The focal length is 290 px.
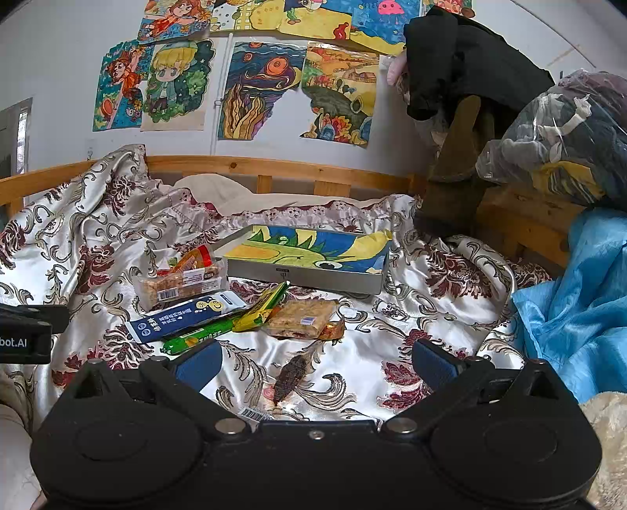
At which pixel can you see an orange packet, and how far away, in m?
[194,255], 0.469 m

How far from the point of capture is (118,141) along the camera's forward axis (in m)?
0.84

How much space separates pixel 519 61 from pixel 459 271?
1.913ft

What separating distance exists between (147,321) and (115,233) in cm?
40.3

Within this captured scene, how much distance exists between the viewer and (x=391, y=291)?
20.85 inches

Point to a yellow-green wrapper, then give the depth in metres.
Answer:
(263, 308), 0.384 metres

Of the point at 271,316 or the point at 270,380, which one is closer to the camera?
the point at 270,380

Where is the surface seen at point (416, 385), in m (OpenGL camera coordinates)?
(0.111, -0.127, -0.297)

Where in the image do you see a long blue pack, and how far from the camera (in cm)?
(184, 316), 36.7 cm

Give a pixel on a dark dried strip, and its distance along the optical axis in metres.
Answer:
(290, 375), 0.309 metres

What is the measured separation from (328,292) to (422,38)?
667 millimetres

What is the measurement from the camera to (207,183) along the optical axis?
0.85m

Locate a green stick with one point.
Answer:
(198, 337)

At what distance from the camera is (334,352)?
0.35m

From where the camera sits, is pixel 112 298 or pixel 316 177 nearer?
pixel 112 298

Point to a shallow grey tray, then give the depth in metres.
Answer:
(306, 279), 0.489 metres

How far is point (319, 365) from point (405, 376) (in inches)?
3.94

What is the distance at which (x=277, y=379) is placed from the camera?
0.30 metres

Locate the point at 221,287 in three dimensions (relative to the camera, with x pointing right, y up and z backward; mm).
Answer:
(-153, -27, -453)

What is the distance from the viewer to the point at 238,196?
2.859 ft

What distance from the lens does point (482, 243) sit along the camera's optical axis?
1.630ft

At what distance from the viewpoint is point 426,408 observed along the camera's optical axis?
61 millimetres

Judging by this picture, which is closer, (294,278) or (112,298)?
(112,298)
